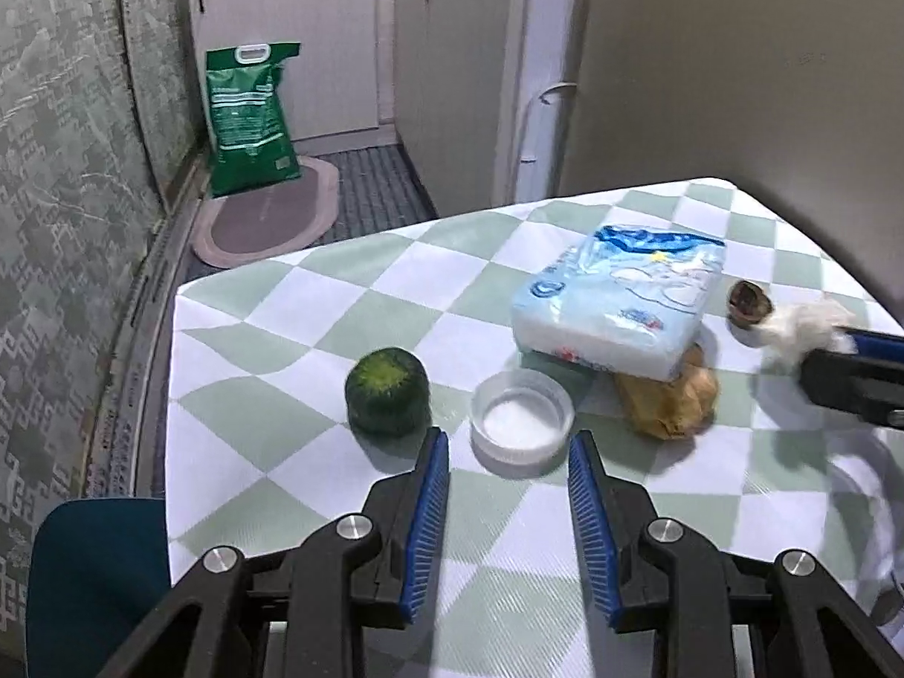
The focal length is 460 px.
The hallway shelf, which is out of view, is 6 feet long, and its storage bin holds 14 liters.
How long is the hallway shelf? The hallway shelf is 6 feet long.
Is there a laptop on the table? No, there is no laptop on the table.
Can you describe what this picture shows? A black gripper with blue pads reaches over a table holding a round green object, a small white ring-shaped dish, a light blue plastic packet and some brown items, with another gripper tip at the right and a green bag on the floor behind.
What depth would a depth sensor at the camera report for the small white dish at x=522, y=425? 0.136 m
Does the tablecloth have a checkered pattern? Yes, the tablecloth has a checkered pattern.
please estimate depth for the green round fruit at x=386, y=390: 0.122 m
